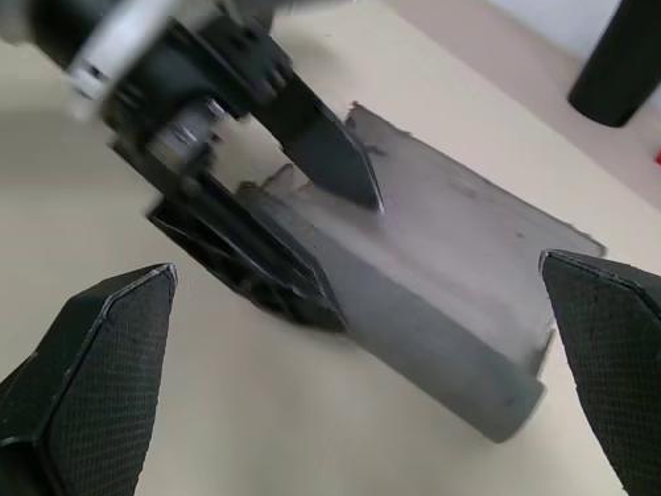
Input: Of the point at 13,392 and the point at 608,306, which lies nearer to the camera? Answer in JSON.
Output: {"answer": "point at 13,392"}
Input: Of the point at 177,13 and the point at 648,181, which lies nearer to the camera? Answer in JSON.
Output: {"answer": "point at 177,13"}
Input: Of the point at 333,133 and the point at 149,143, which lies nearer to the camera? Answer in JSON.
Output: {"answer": "point at 149,143"}
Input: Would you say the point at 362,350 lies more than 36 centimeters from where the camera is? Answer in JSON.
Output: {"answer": false}
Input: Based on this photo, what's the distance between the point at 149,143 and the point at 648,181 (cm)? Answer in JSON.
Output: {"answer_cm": 39.6}
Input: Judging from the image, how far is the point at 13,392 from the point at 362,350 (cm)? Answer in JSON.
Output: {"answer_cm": 16.9}
